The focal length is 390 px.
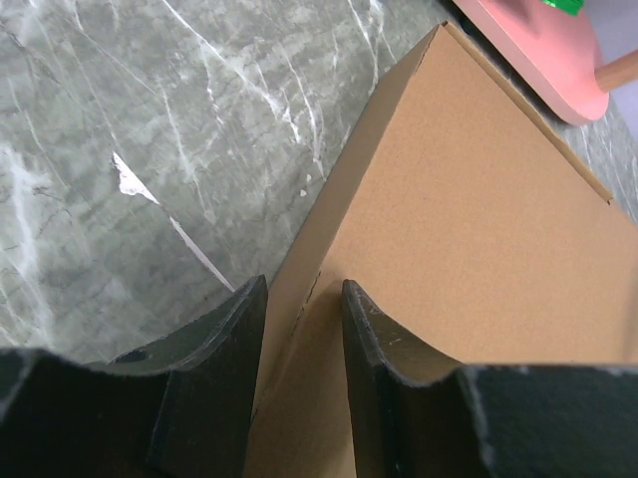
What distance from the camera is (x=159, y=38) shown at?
0.640 ft

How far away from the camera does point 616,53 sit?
54.6 cm

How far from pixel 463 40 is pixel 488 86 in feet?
0.102

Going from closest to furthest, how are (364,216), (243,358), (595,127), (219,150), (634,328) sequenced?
(243,358)
(364,216)
(219,150)
(634,328)
(595,127)

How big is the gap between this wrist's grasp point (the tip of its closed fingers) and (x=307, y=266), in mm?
17

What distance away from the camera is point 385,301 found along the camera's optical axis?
160 mm

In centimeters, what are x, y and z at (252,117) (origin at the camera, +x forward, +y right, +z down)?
(21.6, -3.6, -6.9)

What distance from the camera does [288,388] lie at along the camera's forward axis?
0.134 meters

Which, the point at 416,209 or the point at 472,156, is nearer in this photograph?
the point at 416,209

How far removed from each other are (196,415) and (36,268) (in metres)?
0.122

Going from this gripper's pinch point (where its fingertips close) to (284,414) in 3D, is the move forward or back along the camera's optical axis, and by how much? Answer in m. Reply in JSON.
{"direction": "back", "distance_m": 0.018}

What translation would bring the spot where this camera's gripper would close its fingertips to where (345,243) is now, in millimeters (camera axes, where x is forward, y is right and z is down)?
(9, 17, -17)

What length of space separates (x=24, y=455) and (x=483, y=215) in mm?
206

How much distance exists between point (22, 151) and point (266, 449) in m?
0.148

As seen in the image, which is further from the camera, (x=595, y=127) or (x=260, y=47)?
(x=595, y=127)

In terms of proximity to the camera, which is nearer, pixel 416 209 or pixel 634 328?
pixel 416 209

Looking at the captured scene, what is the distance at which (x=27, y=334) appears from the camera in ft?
0.474

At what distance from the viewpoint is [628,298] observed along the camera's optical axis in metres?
0.255

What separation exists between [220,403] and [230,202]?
0.130 m

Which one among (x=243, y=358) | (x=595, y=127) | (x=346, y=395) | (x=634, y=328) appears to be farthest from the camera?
(x=595, y=127)

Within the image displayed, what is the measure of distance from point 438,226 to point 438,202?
0.012 m

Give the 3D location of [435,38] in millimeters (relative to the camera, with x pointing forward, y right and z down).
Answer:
(221, 67, -116)

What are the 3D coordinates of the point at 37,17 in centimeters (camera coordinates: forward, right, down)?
(16.7, -12.1, -9.7)

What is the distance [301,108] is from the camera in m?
0.236

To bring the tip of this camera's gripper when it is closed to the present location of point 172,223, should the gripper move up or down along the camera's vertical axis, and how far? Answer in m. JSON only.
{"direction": "up", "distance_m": 0.026}

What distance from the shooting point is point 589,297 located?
0.235 meters

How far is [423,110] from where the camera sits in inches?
7.90
